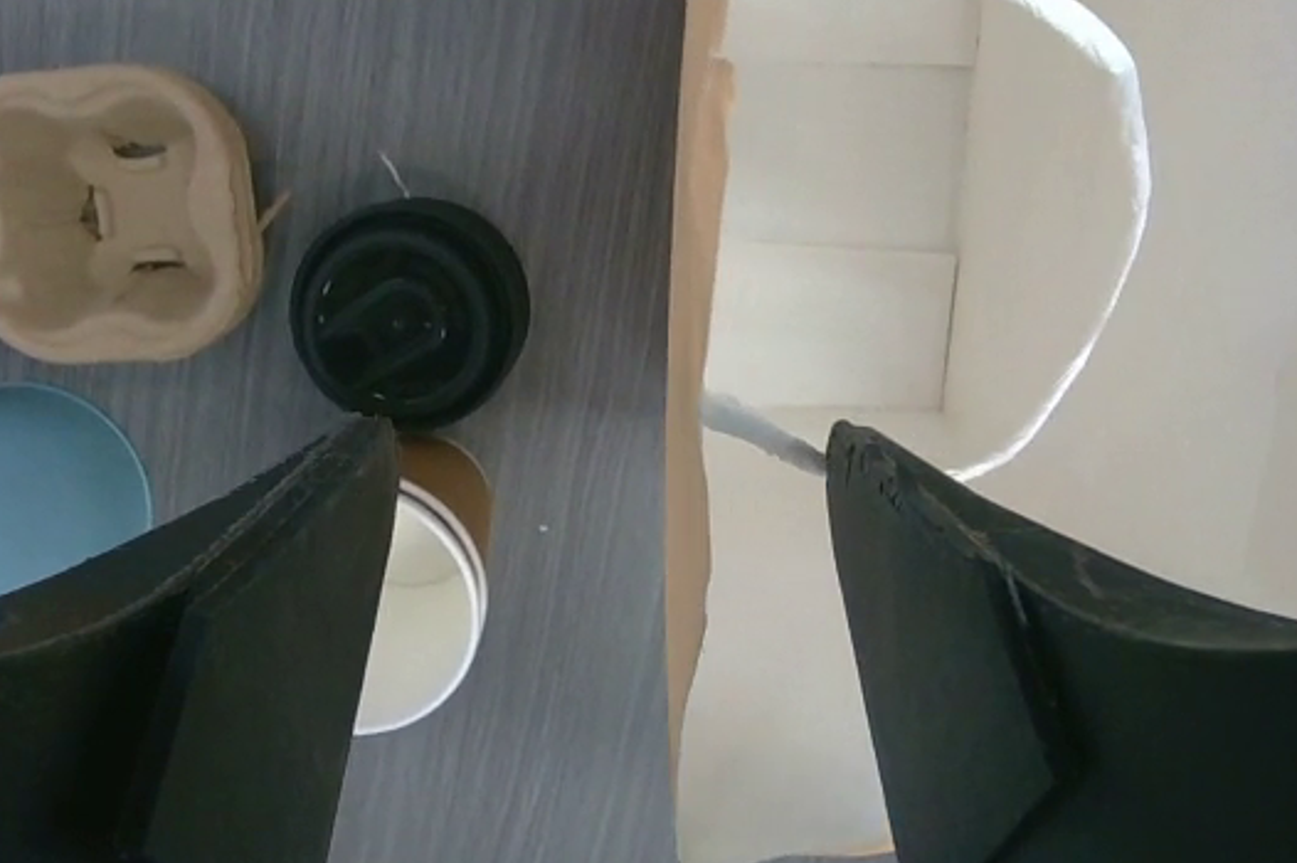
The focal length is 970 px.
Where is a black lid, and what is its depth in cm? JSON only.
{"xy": [413, 294], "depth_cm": 35.9}
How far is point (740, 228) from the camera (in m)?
0.390
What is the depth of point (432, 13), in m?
0.380
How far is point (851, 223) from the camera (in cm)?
38.9
